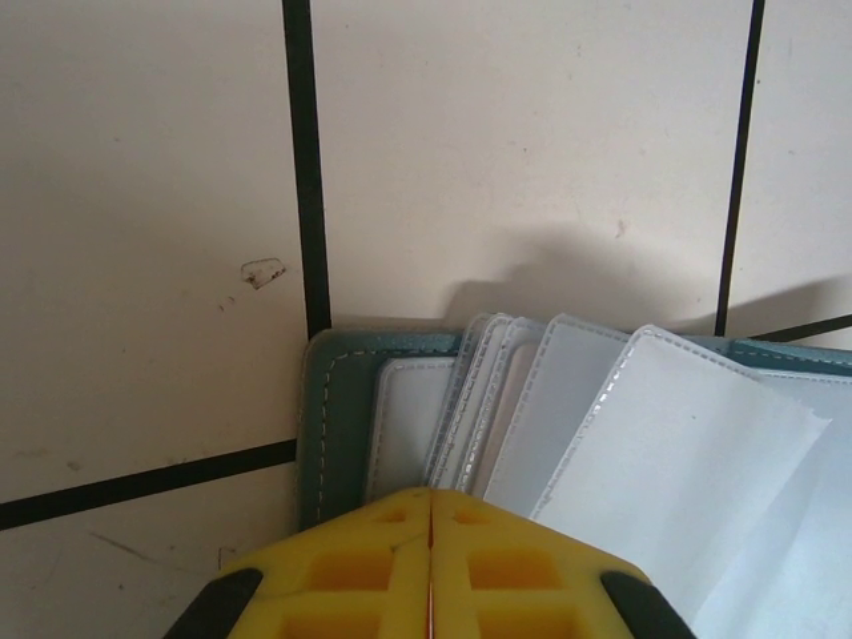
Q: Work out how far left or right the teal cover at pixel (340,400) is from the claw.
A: 0.6in to the left
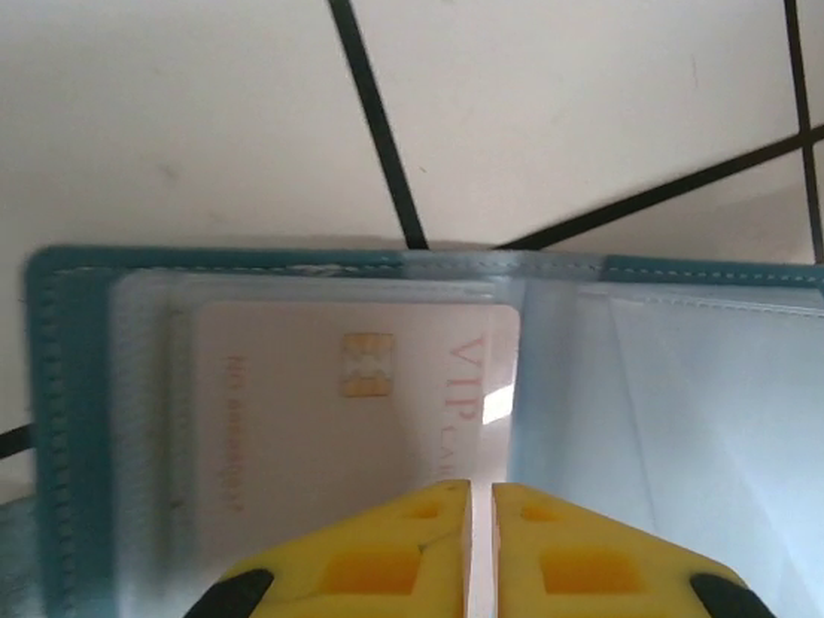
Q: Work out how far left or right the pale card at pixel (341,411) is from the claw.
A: 0.9in to the left
